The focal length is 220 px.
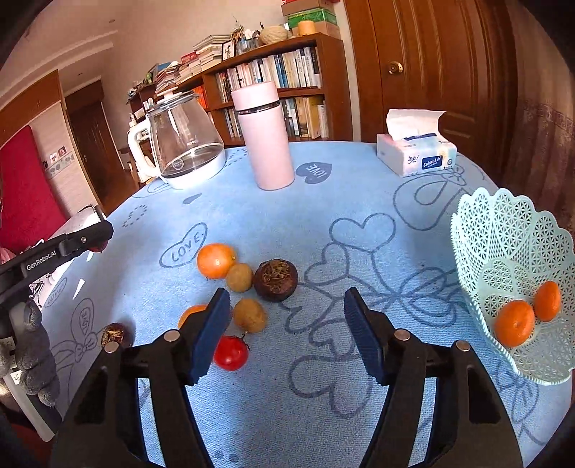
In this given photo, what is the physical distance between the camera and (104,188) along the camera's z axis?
3257 millimetres

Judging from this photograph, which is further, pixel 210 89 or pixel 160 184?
pixel 210 89

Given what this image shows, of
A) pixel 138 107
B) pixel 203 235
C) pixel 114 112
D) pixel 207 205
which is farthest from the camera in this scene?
pixel 114 112

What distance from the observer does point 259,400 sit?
0.13 m

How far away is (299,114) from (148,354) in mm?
1155

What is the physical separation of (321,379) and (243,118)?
30.9cm

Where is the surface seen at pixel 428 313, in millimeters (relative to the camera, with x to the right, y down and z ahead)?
(121, 65, 150)

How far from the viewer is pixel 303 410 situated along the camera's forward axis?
11.7 centimetres

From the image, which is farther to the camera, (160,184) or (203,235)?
(160,184)

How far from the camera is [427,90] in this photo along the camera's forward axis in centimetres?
68.7

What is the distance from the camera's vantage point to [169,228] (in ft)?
1.01

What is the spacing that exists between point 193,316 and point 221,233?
197mm

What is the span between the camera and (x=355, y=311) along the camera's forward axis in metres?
0.10

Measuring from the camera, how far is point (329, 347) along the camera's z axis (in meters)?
0.15

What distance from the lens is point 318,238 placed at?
240 mm

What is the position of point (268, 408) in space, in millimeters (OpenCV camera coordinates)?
(-12, 122, 121)

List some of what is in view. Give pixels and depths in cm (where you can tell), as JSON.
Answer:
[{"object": "tangerine", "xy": [216, 260], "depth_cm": 20.8}, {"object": "dark brown round fruit", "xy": [275, 274], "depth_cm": 18.9}, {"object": "mint lattice basket", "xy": [482, 230]}]

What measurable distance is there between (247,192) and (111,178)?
16.032 feet
